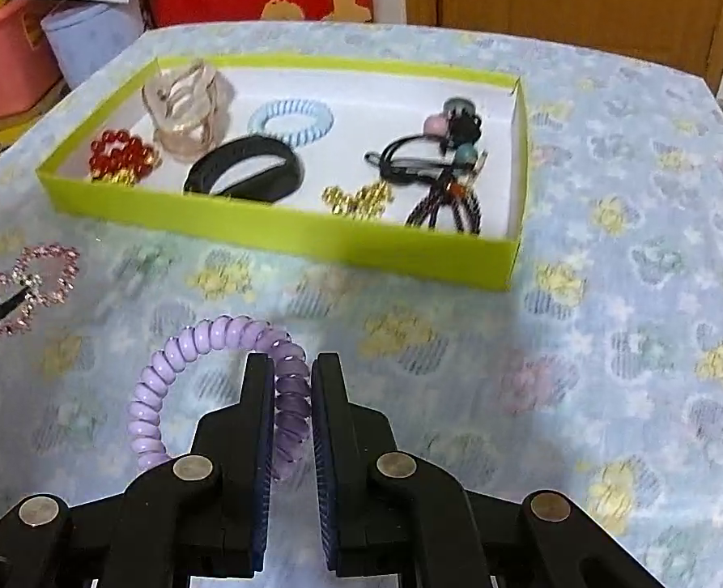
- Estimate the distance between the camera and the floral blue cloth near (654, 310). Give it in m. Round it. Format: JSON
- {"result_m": 0.21}
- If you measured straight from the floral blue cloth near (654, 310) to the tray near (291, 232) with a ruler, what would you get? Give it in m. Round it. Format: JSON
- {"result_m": 0.18}
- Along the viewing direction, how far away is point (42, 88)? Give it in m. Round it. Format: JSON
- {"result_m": 0.75}
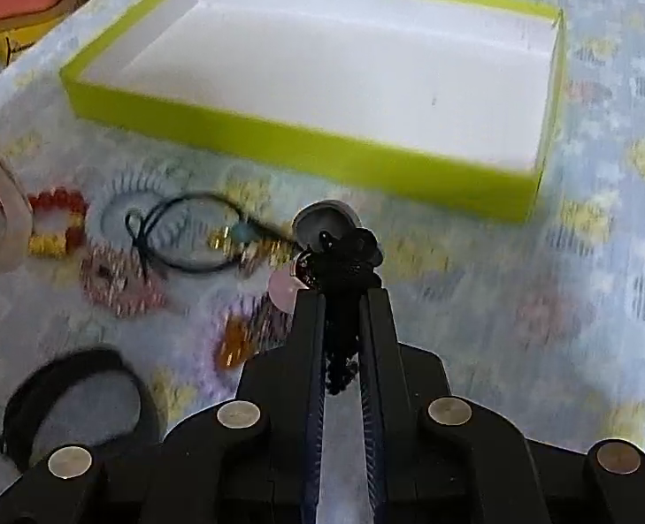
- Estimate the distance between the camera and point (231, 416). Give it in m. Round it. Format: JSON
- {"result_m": 0.08}
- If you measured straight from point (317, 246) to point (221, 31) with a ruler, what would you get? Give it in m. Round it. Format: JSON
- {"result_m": 0.28}
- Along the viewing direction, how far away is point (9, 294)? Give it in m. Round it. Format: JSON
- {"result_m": 0.24}
